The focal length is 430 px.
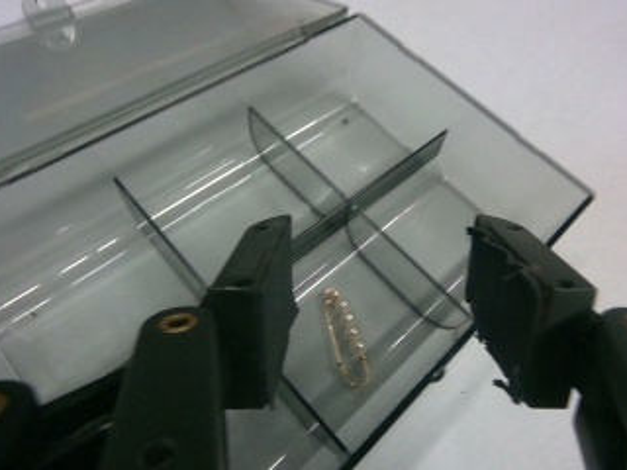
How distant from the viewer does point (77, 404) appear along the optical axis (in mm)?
65

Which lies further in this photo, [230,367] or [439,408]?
[439,408]

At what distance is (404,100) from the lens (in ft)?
0.625

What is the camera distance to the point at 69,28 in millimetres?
222

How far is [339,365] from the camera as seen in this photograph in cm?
15.3

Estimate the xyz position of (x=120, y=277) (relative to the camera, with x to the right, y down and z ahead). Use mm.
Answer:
(-71, 16, 161)

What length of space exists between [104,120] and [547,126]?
215mm

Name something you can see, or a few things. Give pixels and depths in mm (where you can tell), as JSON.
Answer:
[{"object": "pin", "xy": [347, 339], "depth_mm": 158}, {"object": "clear divided box", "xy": [222, 167]}]

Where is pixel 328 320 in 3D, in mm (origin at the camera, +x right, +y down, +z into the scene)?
(6, 32, 161)

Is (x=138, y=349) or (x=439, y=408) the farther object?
(x=439, y=408)

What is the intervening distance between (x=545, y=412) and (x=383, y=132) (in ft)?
0.462

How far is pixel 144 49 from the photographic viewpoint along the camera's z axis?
221mm

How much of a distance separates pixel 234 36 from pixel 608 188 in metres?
0.214

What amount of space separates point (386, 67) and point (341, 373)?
131 millimetres

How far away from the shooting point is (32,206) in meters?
0.165

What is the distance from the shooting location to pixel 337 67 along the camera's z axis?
206 millimetres

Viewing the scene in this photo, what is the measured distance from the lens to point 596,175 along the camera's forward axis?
0.212 metres

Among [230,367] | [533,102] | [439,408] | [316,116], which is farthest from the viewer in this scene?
[533,102]
